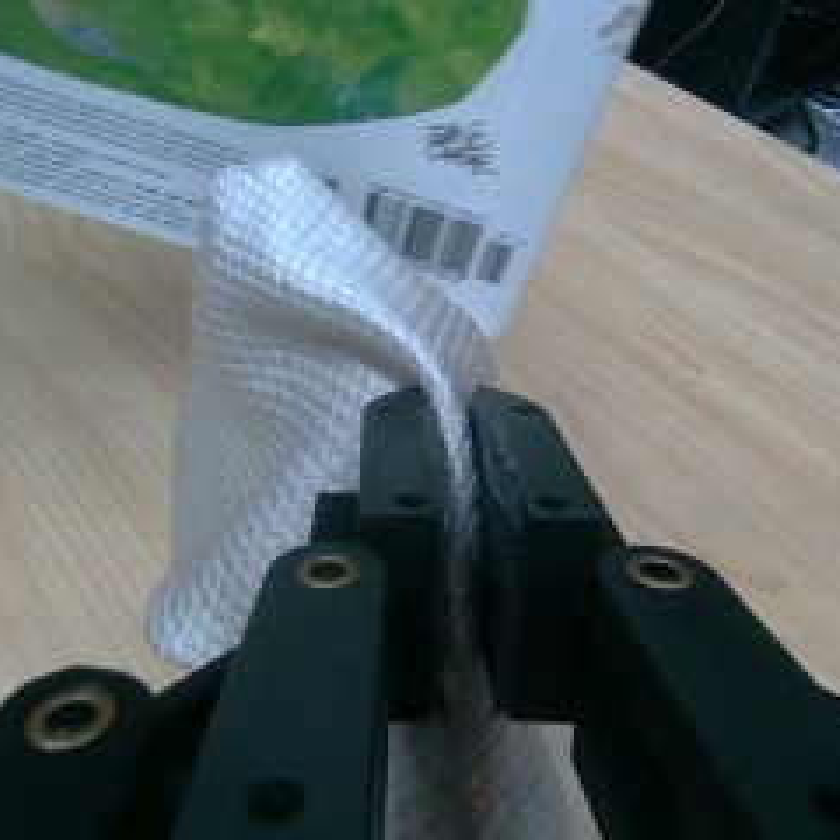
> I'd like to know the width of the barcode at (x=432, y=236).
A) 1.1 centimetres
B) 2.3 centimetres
A
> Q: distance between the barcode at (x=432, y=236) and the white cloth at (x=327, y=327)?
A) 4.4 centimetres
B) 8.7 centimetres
A
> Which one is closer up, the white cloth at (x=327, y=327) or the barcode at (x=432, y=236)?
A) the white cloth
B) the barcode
A
